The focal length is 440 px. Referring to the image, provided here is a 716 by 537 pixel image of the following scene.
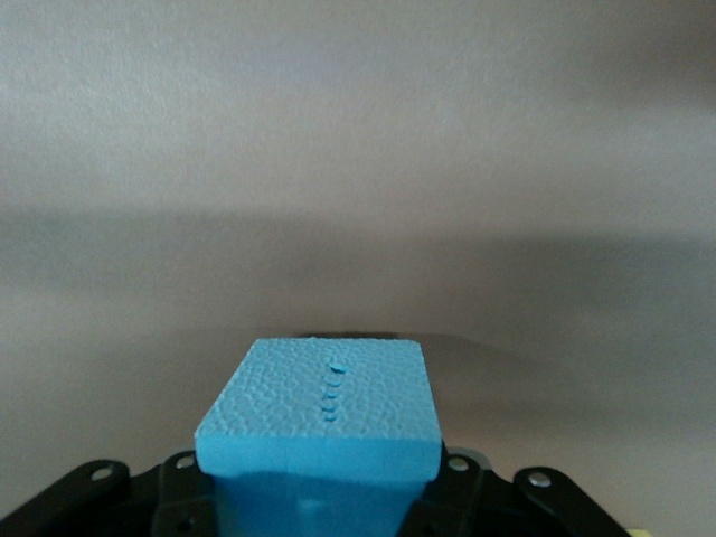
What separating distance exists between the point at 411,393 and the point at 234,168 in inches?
4.00

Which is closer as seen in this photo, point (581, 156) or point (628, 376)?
point (581, 156)

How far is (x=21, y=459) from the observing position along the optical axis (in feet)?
0.605

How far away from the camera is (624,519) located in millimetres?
197

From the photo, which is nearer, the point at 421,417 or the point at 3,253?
the point at 421,417

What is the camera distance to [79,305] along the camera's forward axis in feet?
0.557

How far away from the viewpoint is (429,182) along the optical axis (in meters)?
0.161

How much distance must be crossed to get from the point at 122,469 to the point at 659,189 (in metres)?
0.200

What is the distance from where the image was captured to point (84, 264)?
0.166 m

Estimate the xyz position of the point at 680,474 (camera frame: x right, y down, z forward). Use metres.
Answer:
(0.142, 0.090, 0.192)

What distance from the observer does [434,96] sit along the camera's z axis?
15.5 centimetres

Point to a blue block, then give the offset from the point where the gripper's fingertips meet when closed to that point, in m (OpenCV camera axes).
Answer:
(324,408), offset (0.001, -0.028, -0.054)

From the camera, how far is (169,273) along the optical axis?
0.167m

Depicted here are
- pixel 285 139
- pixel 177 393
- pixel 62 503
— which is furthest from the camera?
pixel 177 393

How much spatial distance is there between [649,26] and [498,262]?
0.317ft

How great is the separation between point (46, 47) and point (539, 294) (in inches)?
7.90

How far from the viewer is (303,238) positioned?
0.165 meters

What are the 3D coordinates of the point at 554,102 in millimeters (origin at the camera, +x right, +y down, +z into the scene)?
(70, -62, 156)
